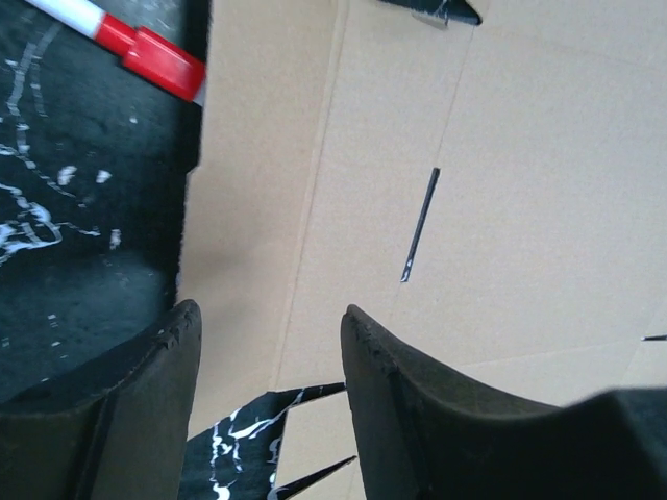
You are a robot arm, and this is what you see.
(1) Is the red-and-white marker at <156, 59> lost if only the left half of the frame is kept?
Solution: No.
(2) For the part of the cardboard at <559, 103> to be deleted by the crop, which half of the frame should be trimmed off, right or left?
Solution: Right.
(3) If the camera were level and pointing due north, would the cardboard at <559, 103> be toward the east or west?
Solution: East.
